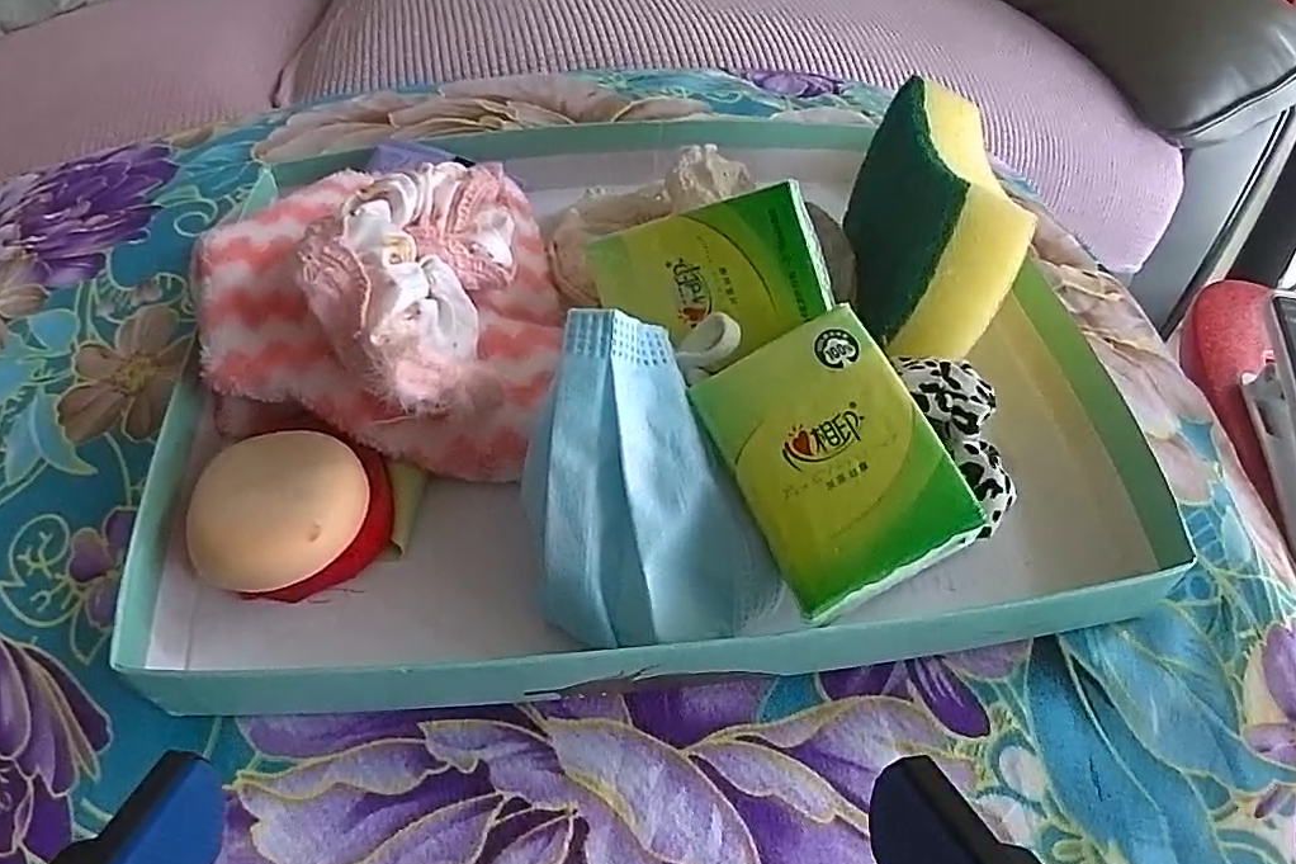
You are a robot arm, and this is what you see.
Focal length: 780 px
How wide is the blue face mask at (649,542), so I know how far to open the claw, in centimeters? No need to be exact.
Around 5 centimeters

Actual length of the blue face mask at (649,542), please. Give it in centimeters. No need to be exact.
Around 8 centimeters

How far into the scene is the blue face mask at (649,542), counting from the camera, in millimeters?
Around 173 millimeters

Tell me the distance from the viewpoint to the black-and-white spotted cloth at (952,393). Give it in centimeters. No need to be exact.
Around 18 centimeters

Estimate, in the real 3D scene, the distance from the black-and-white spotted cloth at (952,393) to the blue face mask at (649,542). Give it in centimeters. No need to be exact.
Around 9 centimeters

